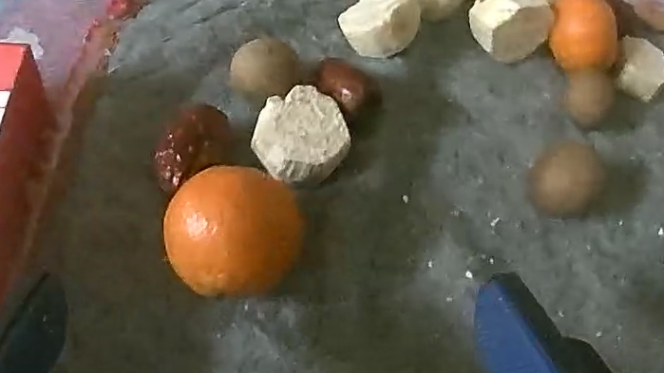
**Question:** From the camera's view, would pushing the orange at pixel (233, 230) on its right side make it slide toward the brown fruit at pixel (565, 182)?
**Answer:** no

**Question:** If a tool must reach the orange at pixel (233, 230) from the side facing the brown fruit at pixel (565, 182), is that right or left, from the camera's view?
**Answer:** right

